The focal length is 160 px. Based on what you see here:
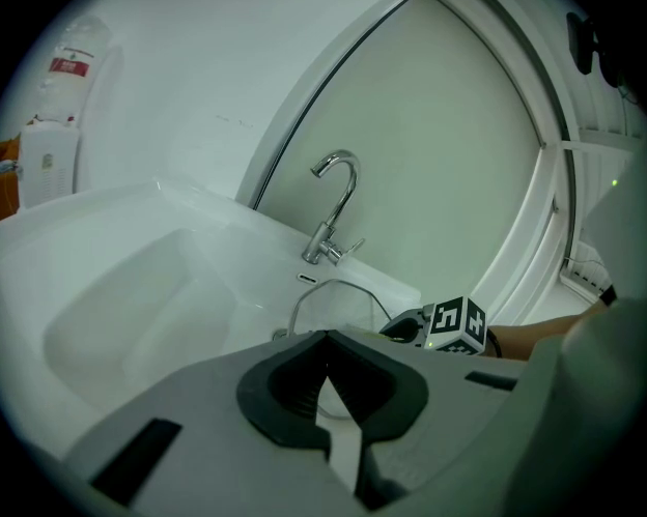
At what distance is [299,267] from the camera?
36.9 cm

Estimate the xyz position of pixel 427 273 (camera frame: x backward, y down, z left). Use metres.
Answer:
(-0.687, 0.073, -0.511)

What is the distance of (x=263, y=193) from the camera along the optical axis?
1.650ft

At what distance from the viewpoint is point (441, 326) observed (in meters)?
0.18

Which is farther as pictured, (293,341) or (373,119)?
(373,119)

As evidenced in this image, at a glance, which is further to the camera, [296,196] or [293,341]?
[296,196]

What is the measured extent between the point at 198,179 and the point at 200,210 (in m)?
0.10

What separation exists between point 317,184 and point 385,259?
40.3 cm

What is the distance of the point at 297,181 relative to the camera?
1.648 feet

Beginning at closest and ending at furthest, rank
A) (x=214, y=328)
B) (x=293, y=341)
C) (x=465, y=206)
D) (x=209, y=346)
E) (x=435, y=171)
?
(x=293, y=341) < (x=209, y=346) < (x=214, y=328) < (x=435, y=171) < (x=465, y=206)

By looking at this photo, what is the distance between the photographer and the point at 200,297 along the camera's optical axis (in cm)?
27.7

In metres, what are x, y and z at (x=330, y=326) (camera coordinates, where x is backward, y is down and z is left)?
(-0.420, 0.193, -0.019)

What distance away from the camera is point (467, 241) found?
2.129 feet

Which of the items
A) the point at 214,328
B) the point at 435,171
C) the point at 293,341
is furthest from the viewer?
the point at 435,171

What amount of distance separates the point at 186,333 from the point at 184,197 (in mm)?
331

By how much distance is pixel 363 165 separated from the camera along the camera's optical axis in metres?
0.50

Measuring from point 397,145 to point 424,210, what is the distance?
28.4cm

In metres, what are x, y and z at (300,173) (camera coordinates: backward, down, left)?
(-0.493, -0.292, 0.080)

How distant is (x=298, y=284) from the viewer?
1.222 ft

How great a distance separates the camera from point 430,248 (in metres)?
0.64

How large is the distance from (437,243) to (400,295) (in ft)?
1.03

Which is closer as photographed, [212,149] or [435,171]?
[212,149]

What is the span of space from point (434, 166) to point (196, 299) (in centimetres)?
89.6
